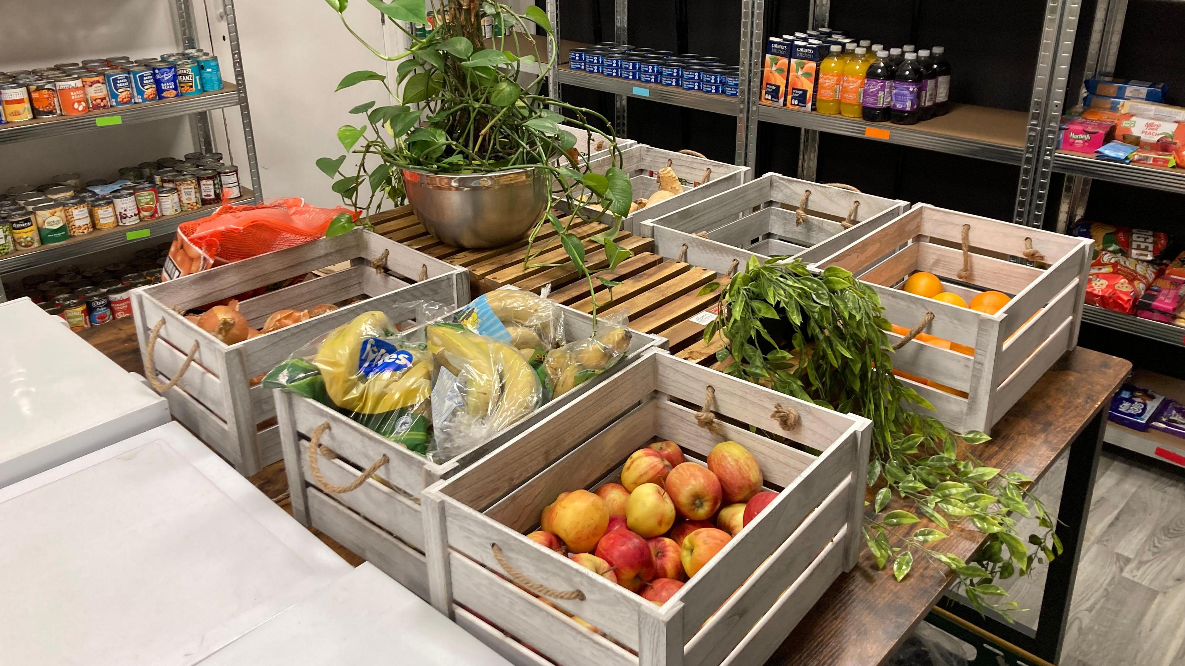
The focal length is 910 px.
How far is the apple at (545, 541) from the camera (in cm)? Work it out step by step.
Endpoints: (526, 534), (564, 551)
Real span: about 4.8 cm
Span in the image = sqrt((564 - 526)^2 + (551 - 534)^2) = 42 px
Depth = focal length * real span / span in the image = 910 * 4.8 / 42 = 104.0 cm
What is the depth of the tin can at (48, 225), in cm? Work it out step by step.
Endpoints: (46, 202), (57, 242)
Real span: about 13.4 cm
Span in the image = sqrt((57 - 46)^2 + (242 - 202)^2) = 41 px
Depth = focal length * real span / span in the image = 910 * 13.4 / 41 = 297.4 cm
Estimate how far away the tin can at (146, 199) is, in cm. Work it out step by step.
Endpoints: (142, 183), (153, 219)
Real span: about 12.8 cm
Span in the image = sqrt((153 - 142)^2 + (219 - 183)^2) = 38 px
Depth = focal length * real span / span in the image = 910 * 12.8 / 38 = 306.5 cm
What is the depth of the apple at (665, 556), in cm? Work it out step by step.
Endpoints: (664, 536), (664, 578)
Real span: about 4.9 cm
Span in the image = 578 - 536 = 42 px
Depth = focal length * real span / span in the image = 910 * 4.9 / 42 = 106.2 cm
